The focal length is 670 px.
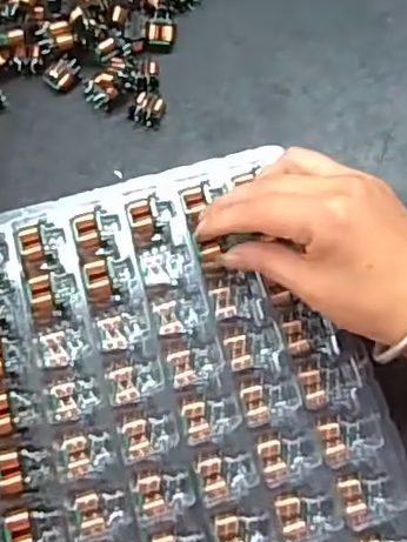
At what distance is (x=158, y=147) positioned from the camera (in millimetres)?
426

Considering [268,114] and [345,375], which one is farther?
[268,114]

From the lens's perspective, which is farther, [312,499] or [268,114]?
[268,114]

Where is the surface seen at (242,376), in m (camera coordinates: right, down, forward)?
(0.020, 0.055, 0.375)

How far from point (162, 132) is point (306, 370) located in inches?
6.72

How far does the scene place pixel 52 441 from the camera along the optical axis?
0.352 m

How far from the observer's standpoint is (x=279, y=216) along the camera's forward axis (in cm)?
32.5

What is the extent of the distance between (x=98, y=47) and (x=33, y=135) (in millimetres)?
71

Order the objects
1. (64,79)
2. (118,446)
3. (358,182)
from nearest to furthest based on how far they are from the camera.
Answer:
(358,182)
(118,446)
(64,79)

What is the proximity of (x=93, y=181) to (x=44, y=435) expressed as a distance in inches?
5.95

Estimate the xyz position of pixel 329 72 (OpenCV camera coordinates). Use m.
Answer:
(0.085, -0.135, 0.447)

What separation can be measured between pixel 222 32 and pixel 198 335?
0.690 feet

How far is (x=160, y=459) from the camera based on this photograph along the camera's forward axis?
1.187ft

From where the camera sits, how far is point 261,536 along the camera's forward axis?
355 millimetres

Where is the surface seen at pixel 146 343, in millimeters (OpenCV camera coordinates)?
(-32, 39, 376)

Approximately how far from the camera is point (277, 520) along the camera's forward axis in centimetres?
35.6

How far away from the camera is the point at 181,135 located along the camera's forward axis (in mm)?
429

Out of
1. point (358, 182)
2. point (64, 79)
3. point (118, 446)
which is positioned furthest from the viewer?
point (64, 79)

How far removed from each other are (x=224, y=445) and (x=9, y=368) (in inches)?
4.62

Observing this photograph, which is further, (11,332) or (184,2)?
(184,2)

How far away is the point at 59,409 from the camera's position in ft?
1.178

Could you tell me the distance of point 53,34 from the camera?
411 millimetres

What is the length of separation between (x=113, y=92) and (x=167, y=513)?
0.243 meters
